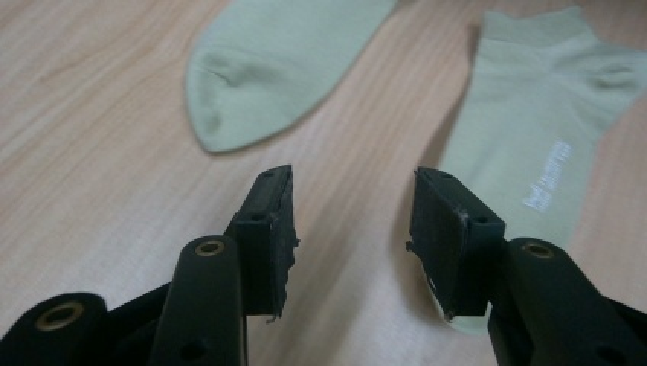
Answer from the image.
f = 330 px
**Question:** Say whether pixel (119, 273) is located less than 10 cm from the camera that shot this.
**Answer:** Nope

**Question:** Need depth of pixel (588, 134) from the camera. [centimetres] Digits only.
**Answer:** 17.6

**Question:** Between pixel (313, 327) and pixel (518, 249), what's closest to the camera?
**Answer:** pixel (518, 249)

